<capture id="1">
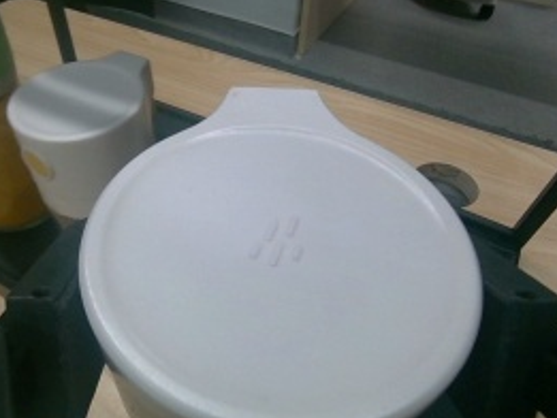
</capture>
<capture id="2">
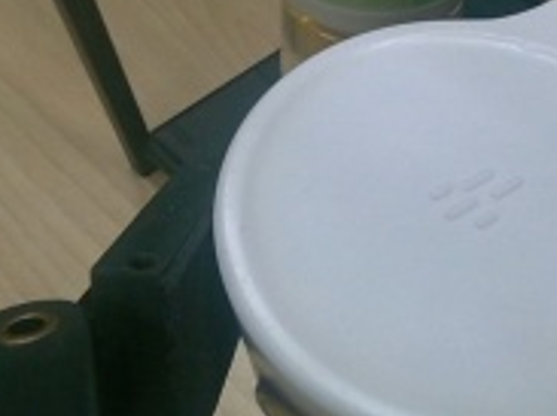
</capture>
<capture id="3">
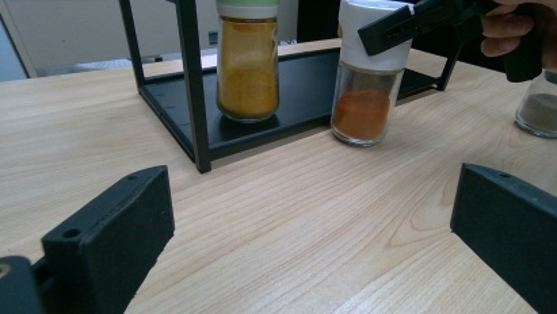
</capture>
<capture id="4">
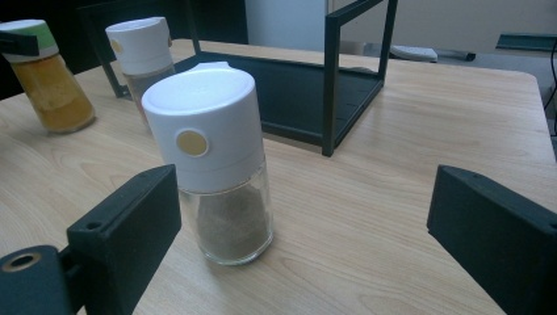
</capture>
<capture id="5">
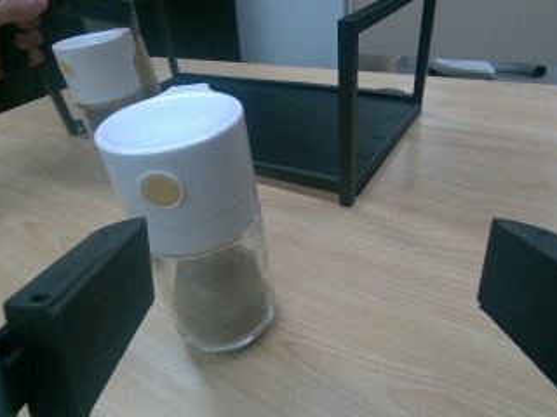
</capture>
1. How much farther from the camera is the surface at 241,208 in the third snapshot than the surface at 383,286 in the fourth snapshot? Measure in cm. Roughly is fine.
5 centimetres
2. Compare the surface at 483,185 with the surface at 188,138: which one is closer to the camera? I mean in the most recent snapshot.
the surface at 188,138
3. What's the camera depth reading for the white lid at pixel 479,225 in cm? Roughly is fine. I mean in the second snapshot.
7 centimetres
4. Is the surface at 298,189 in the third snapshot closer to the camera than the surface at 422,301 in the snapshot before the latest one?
no
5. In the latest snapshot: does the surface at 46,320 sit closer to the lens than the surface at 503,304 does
yes
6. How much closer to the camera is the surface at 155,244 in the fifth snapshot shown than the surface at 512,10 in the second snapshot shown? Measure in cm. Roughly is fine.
20 centimetres
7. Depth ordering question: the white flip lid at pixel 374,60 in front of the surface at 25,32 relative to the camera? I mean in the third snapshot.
yes
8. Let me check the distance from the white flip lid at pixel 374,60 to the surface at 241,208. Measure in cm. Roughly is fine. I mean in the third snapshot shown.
17 centimetres
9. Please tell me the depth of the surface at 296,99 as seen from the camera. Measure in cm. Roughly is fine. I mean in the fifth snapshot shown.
49 centimetres
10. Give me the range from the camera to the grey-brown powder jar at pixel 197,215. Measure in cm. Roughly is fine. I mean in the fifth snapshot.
14 centimetres
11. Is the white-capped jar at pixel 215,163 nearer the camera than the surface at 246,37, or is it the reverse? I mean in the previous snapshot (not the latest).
the white-capped jar at pixel 215,163
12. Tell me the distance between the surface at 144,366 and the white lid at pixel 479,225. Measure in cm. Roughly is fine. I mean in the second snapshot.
4 centimetres
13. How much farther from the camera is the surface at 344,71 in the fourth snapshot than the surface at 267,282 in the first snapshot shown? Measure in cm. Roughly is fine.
40 centimetres
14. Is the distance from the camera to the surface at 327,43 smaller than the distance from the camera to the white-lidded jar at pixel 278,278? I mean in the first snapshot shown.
no
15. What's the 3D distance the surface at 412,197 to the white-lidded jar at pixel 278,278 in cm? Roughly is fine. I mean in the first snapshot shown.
3 centimetres
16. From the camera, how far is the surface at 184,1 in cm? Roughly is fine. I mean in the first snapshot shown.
182 centimetres
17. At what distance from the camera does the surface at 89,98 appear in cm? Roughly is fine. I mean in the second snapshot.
37 centimetres
